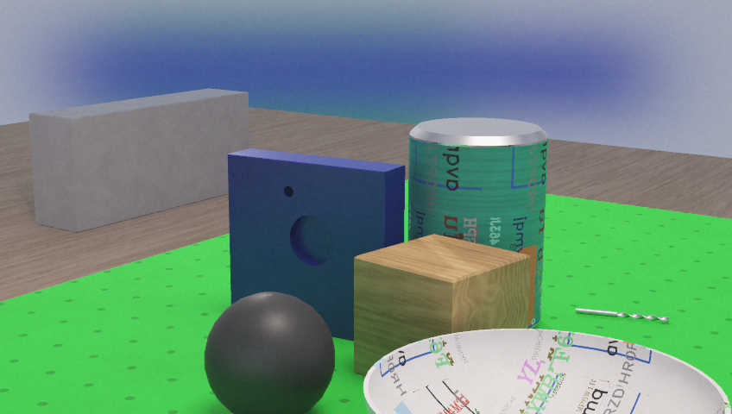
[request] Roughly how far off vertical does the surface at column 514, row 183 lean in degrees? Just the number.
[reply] 0
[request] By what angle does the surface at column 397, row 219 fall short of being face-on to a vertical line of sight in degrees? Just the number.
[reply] 90
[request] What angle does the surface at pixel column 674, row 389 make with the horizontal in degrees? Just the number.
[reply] 56
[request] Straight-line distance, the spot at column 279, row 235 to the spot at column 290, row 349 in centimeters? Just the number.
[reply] 14.7
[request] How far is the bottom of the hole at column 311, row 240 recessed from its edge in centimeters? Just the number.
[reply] 0.6
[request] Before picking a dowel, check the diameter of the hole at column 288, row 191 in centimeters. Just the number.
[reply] 0.6
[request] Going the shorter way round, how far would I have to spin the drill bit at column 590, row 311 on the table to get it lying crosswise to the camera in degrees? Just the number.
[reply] 17
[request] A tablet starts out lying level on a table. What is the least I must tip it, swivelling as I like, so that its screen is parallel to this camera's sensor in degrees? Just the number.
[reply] 77
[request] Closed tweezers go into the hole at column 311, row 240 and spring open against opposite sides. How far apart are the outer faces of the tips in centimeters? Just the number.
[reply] 2.7
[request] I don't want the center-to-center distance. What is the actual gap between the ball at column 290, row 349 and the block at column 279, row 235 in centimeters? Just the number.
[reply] 7.6
